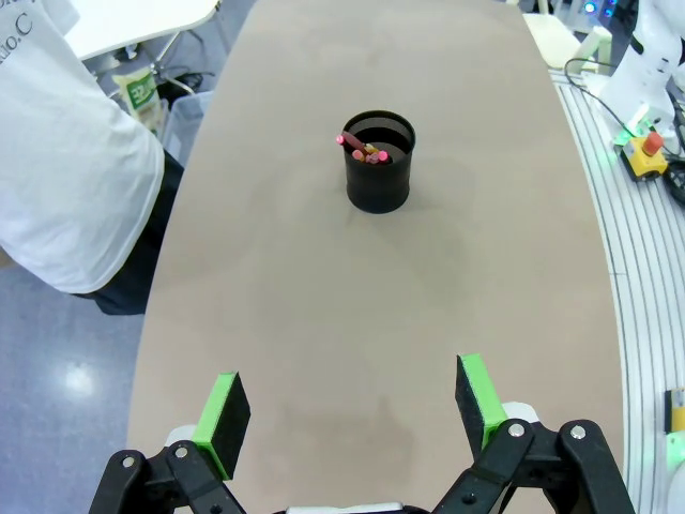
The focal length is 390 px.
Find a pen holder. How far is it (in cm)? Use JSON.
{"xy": [377, 186], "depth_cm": 43.4}
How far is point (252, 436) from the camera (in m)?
0.391
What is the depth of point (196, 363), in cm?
42.7
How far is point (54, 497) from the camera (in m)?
1.149
